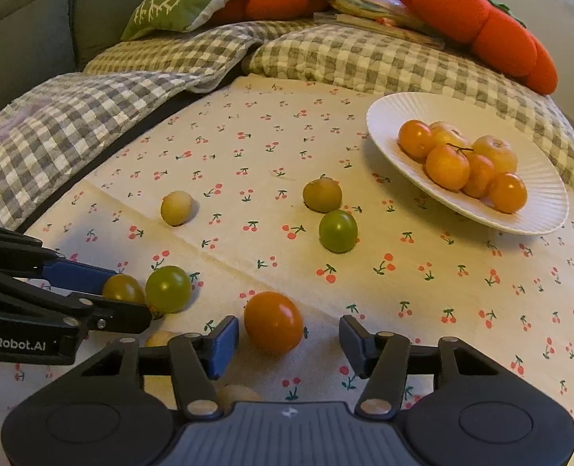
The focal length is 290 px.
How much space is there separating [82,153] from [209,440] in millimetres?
346

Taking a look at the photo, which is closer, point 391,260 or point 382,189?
point 391,260

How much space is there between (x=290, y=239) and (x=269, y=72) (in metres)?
0.32

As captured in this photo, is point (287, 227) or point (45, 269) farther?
point (287, 227)

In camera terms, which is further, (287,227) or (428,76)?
(428,76)

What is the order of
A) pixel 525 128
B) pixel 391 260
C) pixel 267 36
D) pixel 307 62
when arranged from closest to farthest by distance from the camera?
pixel 391 260 → pixel 525 128 → pixel 307 62 → pixel 267 36

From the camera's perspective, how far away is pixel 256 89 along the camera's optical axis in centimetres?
39.5

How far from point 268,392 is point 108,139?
31.9 centimetres

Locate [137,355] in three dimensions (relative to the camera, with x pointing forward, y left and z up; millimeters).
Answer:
(76, 46, -37)

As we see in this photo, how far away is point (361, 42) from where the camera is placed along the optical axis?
356mm

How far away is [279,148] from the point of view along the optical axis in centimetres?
28.6

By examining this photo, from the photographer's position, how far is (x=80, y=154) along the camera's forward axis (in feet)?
0.89

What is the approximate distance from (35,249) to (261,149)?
0.22 metres

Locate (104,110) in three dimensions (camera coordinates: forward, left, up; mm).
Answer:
(294, 228, 158)

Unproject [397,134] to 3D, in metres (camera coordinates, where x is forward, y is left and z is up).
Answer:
(0.250, -0.102, 0.094)

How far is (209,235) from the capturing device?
0.708ft

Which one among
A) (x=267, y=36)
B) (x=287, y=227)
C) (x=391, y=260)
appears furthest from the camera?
(x=267, y=36)

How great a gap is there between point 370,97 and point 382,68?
0.165 ft

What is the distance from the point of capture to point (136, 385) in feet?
0.19

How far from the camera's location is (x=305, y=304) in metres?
0.18

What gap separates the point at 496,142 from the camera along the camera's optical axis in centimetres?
21.7

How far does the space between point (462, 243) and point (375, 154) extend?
0.12 meters

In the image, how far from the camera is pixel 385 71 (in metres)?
0.34
